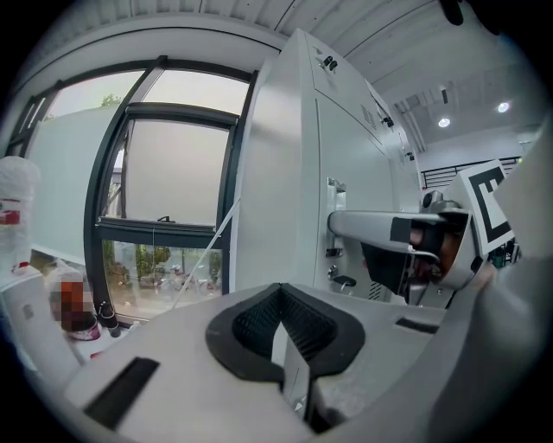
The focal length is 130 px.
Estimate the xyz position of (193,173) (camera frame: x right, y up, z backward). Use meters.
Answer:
(-0.574, 0.320, -0.780)

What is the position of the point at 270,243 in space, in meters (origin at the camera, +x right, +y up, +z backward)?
(-0.012, -0.038, -0.208)

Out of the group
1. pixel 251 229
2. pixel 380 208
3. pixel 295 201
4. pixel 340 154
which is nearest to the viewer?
pixel 295 201

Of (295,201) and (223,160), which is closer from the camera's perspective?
(295,201)

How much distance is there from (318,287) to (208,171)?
0.947 m

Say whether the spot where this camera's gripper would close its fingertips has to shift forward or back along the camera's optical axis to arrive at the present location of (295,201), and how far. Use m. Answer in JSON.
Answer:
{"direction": "forward", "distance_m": 0.041}

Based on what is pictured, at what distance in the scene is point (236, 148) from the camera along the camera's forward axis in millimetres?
775

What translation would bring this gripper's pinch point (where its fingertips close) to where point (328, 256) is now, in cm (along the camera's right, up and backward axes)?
(5.9, 0.6, -5.1)

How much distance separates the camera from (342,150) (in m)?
0.184

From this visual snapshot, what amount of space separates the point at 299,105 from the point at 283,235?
0.192 metres

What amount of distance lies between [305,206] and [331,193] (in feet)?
0.160

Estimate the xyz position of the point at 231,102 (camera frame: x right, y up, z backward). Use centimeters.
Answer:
(-37.2, 94.1, -80.2)

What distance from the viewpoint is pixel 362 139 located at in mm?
222

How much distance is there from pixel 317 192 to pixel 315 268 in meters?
0.094

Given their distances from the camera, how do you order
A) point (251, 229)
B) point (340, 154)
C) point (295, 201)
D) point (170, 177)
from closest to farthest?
1. point (295, 201)
2. point (340, 154)
3. point (251, 229)
4. point (170, 177)

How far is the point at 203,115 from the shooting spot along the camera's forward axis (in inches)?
26.88

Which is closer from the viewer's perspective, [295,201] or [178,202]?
[295,201]

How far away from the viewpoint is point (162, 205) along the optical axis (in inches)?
27.96

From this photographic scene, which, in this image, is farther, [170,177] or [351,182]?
[170,177]

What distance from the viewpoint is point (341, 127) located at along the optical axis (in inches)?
7.48

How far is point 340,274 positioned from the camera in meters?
0.172

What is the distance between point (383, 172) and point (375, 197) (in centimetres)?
9.9

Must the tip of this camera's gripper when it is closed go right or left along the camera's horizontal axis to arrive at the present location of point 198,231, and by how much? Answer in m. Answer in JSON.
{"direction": "left", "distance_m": 0.487}

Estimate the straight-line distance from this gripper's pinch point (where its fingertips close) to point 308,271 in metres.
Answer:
0.047

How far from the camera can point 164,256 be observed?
74.4cm

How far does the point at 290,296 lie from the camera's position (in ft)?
0.289

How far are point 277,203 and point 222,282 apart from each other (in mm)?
750
